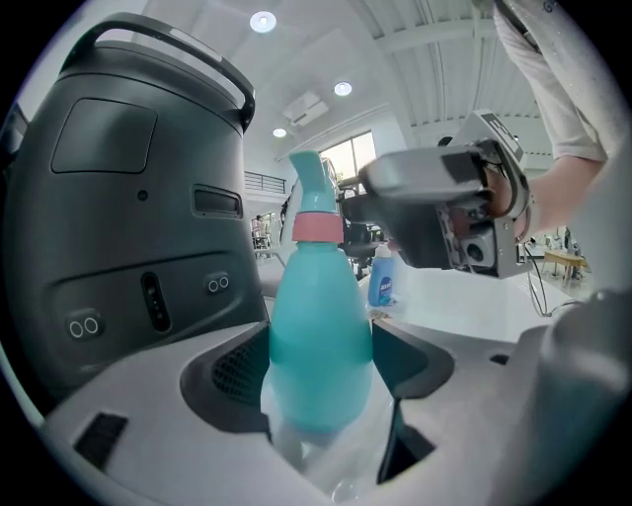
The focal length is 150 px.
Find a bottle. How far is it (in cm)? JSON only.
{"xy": [318, 327], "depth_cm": 6.6}
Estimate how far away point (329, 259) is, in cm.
7.4
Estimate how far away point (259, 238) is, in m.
5.265
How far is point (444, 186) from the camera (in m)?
0.063
